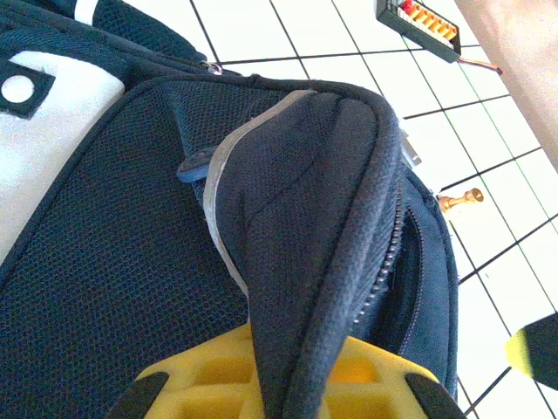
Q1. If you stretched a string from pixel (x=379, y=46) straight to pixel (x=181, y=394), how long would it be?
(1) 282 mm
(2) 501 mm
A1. (2) 501 mm

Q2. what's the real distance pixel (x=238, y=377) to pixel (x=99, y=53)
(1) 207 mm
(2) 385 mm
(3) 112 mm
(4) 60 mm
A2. (1) 207 mm

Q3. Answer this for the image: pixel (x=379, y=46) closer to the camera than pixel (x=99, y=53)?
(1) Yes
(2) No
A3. (2) No

